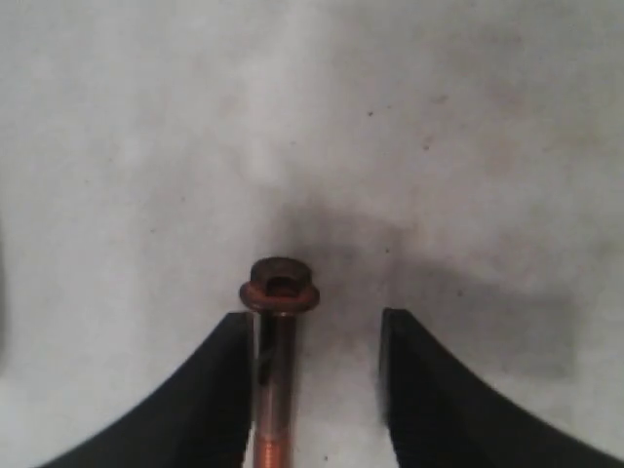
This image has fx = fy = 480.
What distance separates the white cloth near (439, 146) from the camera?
4.6 inches.
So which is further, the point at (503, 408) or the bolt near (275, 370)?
The bolt near (275, 370).
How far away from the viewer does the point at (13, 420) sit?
5.5 inches.
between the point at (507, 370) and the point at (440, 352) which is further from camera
The point at (507, 370).
